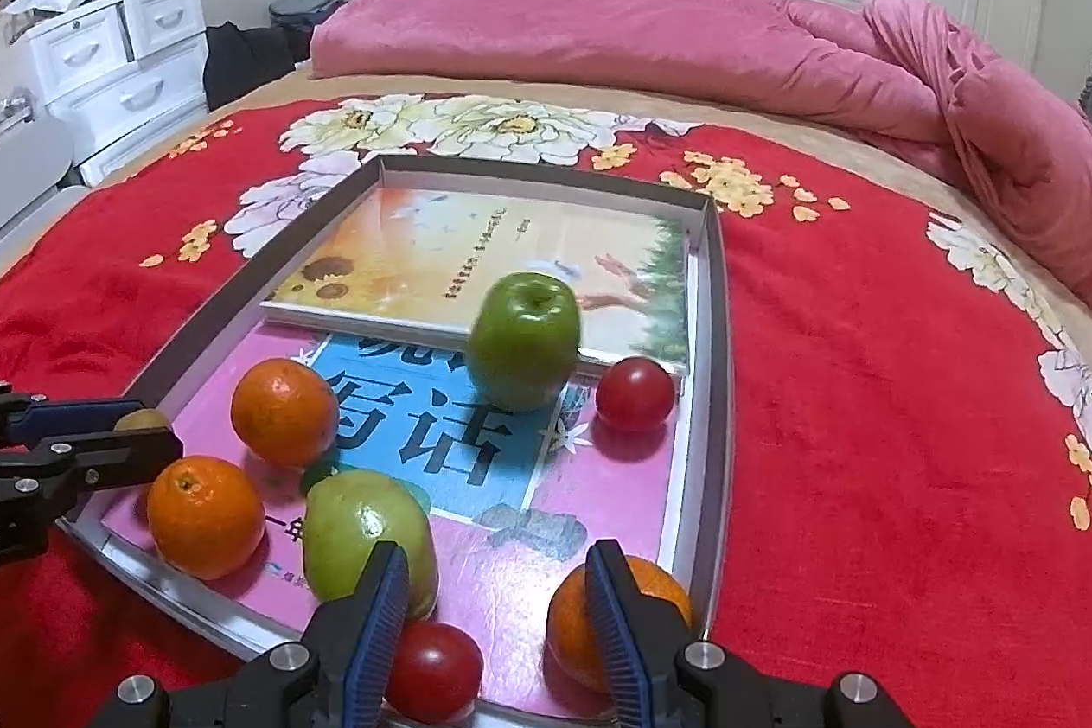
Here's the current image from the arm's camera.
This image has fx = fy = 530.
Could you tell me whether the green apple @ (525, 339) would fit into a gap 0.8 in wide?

Nope.

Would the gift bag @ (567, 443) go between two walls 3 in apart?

No gift bag visible.

